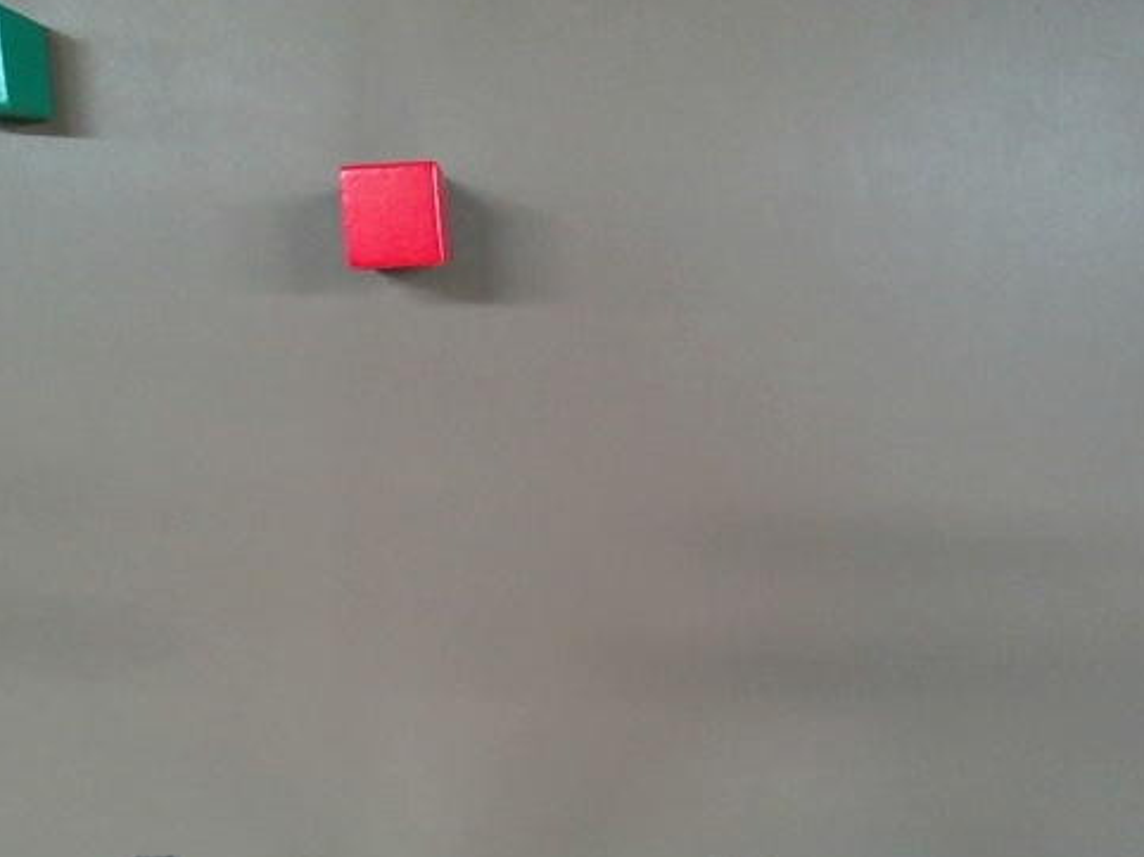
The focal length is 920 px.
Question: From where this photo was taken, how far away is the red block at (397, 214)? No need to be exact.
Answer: I'd estimate 48 centimetres.

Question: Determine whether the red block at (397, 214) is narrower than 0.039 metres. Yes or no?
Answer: No

